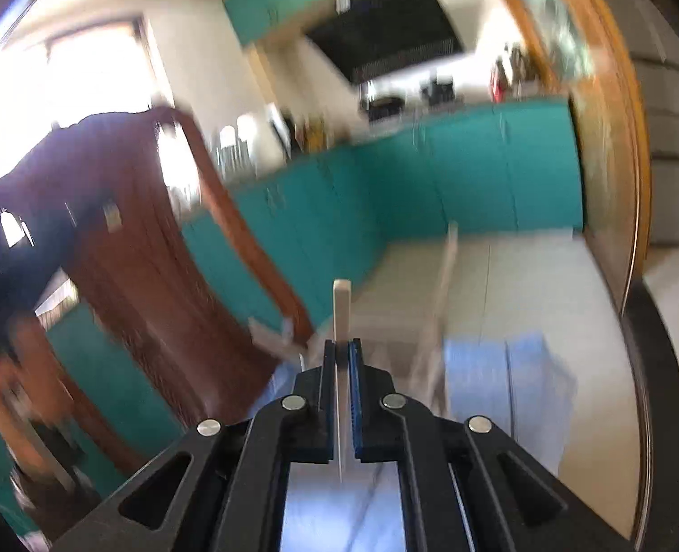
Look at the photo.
Depth reading at the surface at (153, 191)?
Approximately 0.317 meters.
Of the surface at (284, 109) and the surface at (213, 80), which has the smaller depth?
The surface at (213, 80), I think.
I need to know which of the surface at (217, 337) and the surface at (481, 440) is farther from the camera.
The farther one is the surface at (217, 337).
